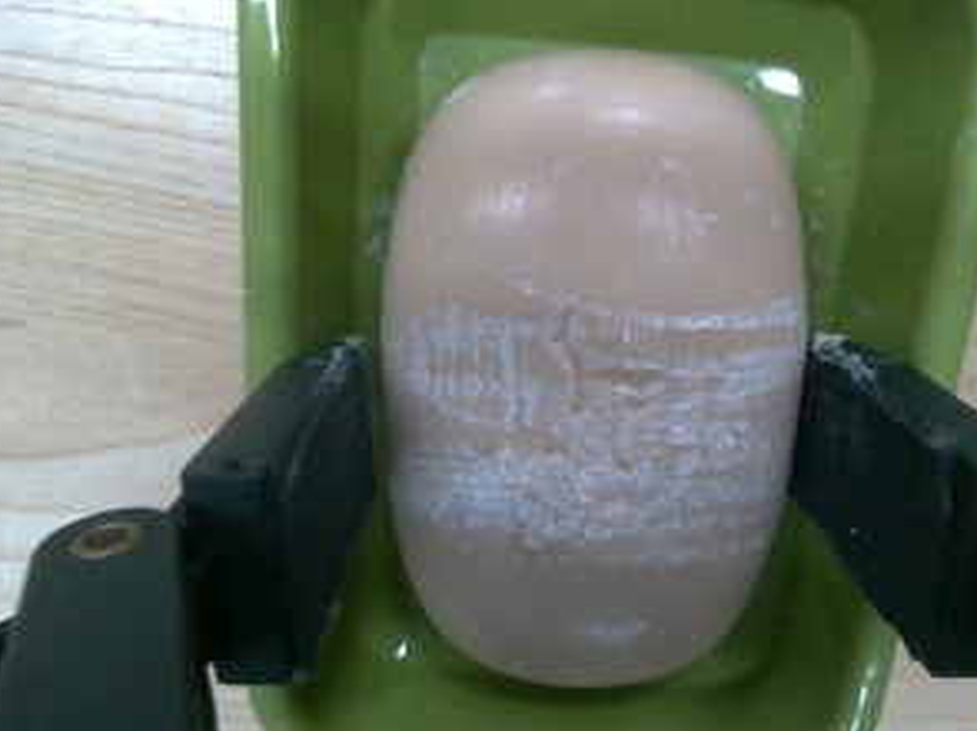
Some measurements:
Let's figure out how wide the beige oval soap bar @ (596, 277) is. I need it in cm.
4.5 cm

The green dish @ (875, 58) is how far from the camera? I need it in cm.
9.2 cm

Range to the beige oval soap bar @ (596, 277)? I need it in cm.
7.1 cm

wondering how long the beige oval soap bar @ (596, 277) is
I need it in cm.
6.9 cm

